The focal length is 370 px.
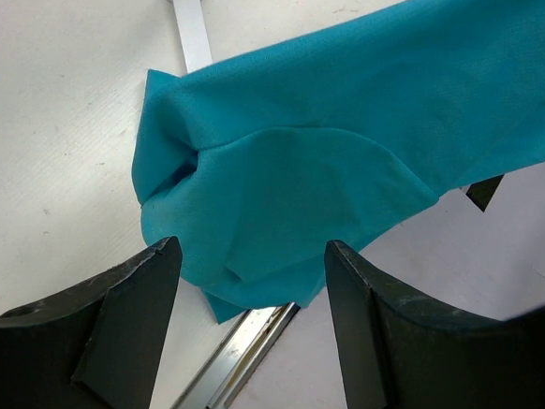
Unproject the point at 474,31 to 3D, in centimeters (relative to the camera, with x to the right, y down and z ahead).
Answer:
(9.0, -7.7, 16.4)

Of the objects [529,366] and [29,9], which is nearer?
[529,366]

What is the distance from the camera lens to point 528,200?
0.505m

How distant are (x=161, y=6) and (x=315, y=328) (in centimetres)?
39.0

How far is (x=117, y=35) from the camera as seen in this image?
38.6 cm

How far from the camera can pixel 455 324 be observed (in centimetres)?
6.3

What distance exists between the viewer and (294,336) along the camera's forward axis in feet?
1.218

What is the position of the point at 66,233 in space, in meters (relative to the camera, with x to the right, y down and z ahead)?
(-0.190, 0.027, 0.332)

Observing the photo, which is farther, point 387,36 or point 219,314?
point 219,314

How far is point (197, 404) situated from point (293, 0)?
47.0 cm

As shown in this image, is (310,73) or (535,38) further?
(535,38)

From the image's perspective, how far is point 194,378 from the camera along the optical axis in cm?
33.9

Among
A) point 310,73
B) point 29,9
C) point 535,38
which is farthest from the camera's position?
point 29,9

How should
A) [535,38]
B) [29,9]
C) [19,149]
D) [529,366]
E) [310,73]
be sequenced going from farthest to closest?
[29,9] → [19,149] → [535,38] → [310,73] → [529,366]

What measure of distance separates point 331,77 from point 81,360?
0.445 feet

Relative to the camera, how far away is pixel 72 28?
1.226ft

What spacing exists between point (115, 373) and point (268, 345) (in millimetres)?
295

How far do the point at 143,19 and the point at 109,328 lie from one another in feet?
1.328

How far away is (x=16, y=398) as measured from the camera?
0.189 ft

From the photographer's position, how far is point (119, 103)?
0.372 metres

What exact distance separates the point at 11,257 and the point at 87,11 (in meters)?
0.263

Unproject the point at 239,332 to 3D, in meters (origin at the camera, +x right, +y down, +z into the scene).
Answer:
(-0.033, 0.126, 0.359)

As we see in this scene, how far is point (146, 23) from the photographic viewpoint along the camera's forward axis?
398 millimetres
